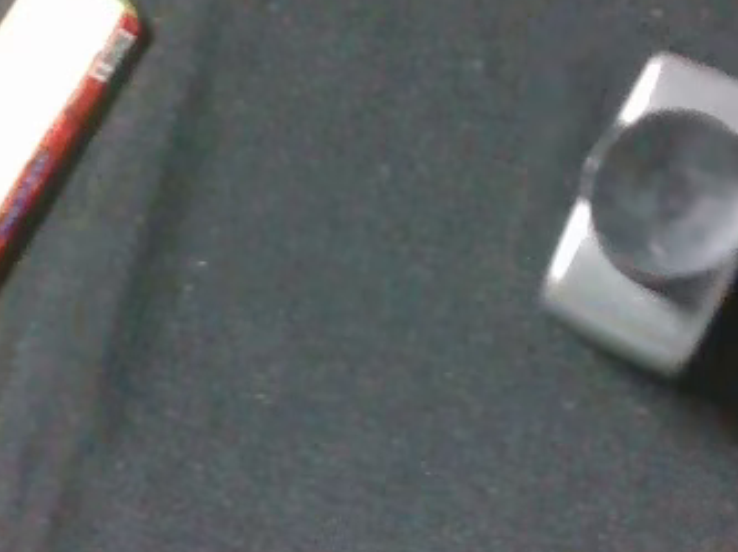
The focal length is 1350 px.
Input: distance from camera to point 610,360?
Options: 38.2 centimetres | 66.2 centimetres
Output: 38.2 centimetres
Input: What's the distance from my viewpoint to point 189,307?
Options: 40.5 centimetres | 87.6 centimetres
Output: 40.5 centimetres
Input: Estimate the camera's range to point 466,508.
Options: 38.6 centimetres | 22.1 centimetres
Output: 38.6 centimetres
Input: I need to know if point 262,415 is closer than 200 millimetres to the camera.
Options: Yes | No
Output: No
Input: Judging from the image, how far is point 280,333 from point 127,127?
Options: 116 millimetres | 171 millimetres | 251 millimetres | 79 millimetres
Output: 79 millimetres
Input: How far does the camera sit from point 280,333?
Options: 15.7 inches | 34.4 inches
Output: 15.7 inches
